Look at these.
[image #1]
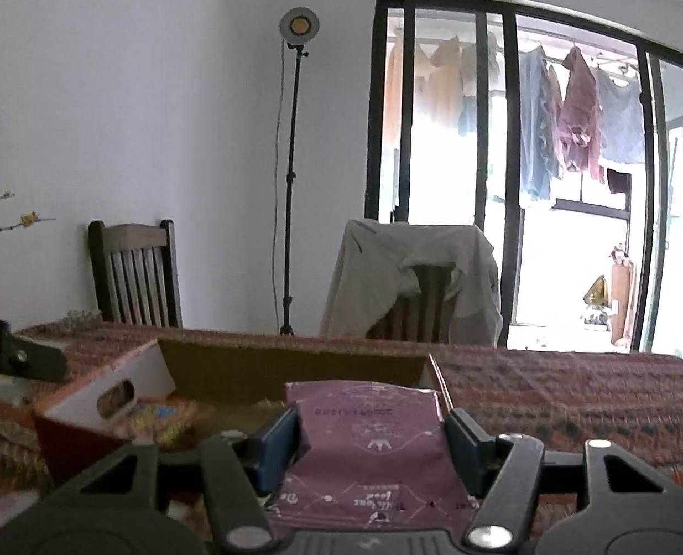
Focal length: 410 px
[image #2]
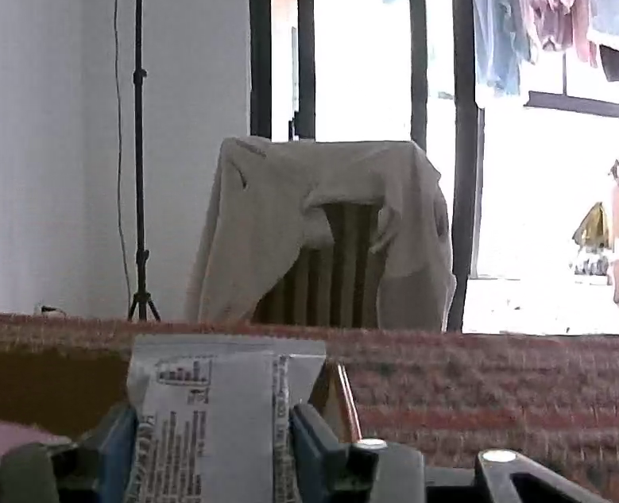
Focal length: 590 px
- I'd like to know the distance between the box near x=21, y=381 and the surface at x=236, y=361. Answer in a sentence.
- I get 0.34 m.
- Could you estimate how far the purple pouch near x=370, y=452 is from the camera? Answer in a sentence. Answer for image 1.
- The purple pouch near x=370, y=452 sits about 0.11 m away.
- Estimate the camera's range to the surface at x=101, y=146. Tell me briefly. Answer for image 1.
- Maybe 0.93 m.
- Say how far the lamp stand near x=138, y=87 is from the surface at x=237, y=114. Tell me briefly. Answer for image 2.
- Estimated: 0.39 m.
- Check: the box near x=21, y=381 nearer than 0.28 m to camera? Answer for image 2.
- No
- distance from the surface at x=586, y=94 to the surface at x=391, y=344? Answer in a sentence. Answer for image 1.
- That's roughly 2.65 m.
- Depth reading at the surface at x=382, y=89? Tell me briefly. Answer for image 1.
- 2.00 m from the camera.
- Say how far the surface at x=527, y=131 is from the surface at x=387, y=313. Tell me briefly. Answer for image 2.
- 2.69 m or so.
